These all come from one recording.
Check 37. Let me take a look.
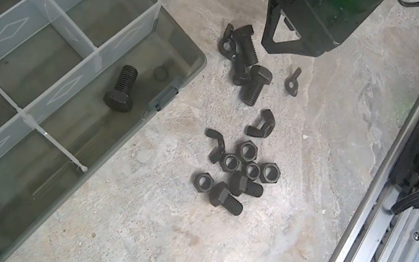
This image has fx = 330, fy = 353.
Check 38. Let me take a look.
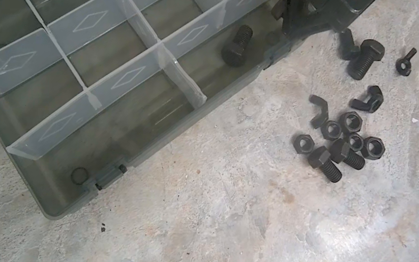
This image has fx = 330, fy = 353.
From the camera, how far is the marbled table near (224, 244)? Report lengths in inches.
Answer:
12.3
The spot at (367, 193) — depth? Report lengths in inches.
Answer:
13.2
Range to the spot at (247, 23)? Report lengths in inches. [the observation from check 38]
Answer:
14.0
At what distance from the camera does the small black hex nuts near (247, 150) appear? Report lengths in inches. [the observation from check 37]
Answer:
14.0
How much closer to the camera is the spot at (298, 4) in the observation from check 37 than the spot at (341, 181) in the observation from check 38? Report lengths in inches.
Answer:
3.2
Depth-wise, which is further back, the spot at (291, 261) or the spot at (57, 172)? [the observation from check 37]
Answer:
spot at (291, 261)
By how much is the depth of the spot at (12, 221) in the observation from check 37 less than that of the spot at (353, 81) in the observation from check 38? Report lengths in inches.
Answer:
2.9
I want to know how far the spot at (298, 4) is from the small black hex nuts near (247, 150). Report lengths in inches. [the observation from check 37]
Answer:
6.1
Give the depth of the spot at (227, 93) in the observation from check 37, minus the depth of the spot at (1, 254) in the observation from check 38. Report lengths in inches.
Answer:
2.7
